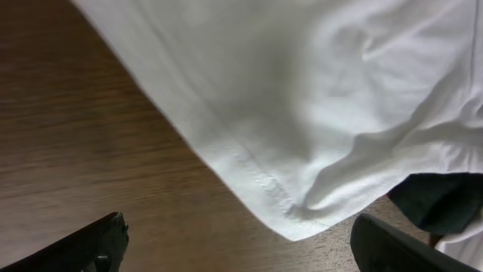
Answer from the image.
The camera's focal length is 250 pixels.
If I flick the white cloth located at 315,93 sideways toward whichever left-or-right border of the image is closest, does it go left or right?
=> Right
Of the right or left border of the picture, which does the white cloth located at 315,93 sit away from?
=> Left
